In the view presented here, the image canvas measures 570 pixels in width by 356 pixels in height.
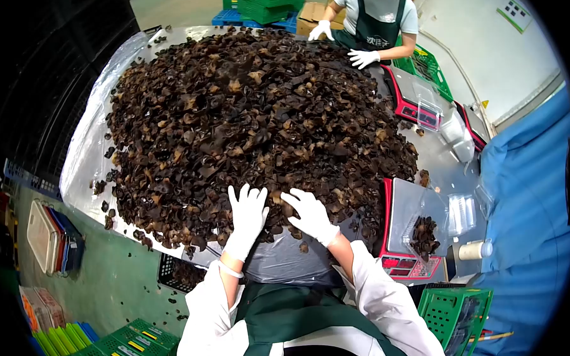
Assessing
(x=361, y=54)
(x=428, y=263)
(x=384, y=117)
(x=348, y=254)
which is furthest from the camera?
(x=361, y=54)

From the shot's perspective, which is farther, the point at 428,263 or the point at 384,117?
the point at 384,117

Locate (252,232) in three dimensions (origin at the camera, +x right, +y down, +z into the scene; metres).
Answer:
(-0.072, 0.122, 0.424)

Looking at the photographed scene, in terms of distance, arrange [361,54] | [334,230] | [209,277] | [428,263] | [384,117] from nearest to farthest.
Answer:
1. [209,277]
2. [334,230]
3. [428,263]
4. [384,117]
5. [361,54]

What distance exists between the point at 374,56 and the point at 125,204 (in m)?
1.239

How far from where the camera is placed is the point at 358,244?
0.412 m

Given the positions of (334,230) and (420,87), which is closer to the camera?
(334,230)

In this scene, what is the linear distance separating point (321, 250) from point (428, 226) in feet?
1.103

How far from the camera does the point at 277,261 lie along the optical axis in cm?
51.2

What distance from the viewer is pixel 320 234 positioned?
0.445m

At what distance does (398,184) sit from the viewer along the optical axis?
1.706 ft

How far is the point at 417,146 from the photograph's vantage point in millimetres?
725

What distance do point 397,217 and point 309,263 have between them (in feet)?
0.950

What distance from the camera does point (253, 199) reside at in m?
0.469

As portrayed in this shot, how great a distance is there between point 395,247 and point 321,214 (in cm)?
24.3

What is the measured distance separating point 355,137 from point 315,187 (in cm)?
19.8

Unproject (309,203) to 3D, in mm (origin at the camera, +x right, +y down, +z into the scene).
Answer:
(64, 65, 494)

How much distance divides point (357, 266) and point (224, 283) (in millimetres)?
283

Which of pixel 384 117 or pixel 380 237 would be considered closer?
pixel 380 237

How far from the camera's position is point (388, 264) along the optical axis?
48.4 cm

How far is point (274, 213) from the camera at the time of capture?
52.2 cm

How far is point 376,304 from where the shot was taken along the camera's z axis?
0.951 ft

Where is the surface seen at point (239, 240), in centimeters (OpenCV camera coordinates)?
(-9.9, 13.7, 40.8)
